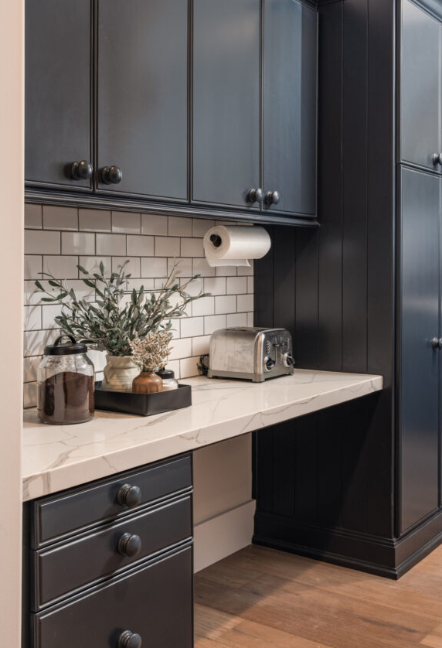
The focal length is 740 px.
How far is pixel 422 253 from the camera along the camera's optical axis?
3.24 metres

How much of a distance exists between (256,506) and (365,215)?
1444mm

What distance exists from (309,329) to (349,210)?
0.55m

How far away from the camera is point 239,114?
264cm

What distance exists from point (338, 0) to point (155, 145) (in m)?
1.35

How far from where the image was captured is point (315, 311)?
3249 millimetres

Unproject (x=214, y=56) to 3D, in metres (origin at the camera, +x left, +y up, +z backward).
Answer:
(0.02, 0.92, -2.51)

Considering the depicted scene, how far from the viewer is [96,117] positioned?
6.77 ft

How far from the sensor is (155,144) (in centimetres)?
228

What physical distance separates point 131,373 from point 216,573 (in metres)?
1.21

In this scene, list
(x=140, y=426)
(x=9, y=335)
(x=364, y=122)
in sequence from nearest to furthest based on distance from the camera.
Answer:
(x=9, y=335) < (x=140, y=426) < (x=364, y=122)

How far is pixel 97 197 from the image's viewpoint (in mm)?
2099

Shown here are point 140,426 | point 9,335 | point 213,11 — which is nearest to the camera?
point 9,335

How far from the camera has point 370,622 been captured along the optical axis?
8.80ft

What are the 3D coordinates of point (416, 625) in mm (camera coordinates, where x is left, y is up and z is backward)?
(-695, -1072, -2660)

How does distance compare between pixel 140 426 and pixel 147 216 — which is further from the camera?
pixel 147 216

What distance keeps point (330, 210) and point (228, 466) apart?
3.99ft

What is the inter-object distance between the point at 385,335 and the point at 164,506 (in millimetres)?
1433

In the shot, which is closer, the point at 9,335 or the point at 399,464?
the point at 9,335

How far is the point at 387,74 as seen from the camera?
9.84ft

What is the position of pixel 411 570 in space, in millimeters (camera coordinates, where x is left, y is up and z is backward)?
(-806, -1040, -3152)

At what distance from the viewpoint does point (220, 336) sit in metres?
3.01

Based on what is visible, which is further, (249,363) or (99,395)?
(249,363)
